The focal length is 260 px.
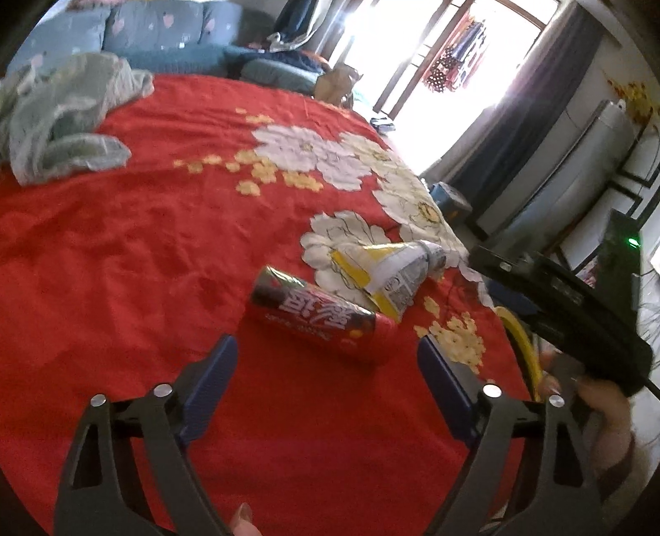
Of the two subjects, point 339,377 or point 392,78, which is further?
point 392,78

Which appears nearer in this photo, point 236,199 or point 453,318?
point 236,199

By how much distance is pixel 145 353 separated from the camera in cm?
10.2

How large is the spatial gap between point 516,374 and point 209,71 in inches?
85.36

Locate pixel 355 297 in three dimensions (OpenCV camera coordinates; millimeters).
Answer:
(19, 23, 192)

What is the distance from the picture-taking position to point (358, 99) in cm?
166.1

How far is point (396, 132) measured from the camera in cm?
130.0

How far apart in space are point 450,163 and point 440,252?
1.968m

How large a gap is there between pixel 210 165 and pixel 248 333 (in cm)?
17.0

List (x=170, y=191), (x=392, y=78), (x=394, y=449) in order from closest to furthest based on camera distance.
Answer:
1. (x=394, y=449)
2. (x=170, y=191)
3. (x=392, y=78)

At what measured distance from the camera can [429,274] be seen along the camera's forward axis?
22.4cm

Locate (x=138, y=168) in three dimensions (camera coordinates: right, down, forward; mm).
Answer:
(-173, -91, 170)

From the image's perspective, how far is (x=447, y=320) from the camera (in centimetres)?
22.4

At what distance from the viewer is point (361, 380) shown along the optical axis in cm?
15.1

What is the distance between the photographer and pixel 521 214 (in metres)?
1.477

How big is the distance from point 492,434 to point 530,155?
2.230 m

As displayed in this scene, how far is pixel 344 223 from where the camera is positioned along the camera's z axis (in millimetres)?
243

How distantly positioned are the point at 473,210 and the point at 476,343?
2029mm

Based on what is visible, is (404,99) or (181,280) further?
(404,99)

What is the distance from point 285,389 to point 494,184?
217.0cm

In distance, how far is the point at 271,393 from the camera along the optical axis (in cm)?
12.3

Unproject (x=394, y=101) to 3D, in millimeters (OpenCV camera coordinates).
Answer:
(625, -1600, 2025)

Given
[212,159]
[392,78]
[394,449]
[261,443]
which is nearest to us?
[261,443]
